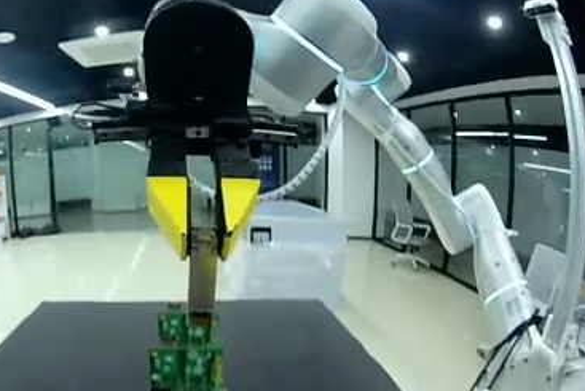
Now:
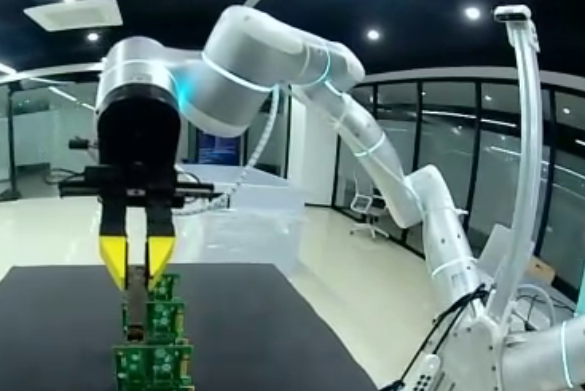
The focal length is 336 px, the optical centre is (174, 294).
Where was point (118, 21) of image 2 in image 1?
hidden
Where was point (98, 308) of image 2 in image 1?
[130, 348]
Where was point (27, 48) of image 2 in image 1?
[64, 84]
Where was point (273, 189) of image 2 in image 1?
[314, 221]
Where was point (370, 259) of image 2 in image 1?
[412, 290]
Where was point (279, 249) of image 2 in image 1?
[323, 284]
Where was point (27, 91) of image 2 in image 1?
[66, 127]
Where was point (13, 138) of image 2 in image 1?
[53, 173]
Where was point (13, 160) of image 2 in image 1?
[54, 195]
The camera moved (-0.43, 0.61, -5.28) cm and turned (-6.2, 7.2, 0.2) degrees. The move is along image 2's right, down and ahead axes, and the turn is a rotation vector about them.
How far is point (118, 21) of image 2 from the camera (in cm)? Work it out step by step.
In image 1: hidden, so can't triangulate
Estimated depth ≈ 282.4 cm
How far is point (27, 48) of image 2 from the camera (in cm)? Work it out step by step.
In image 1: (64, 84)
Lens distortion: too large to triangulate
Estimated depth ≈ 358.0 cm
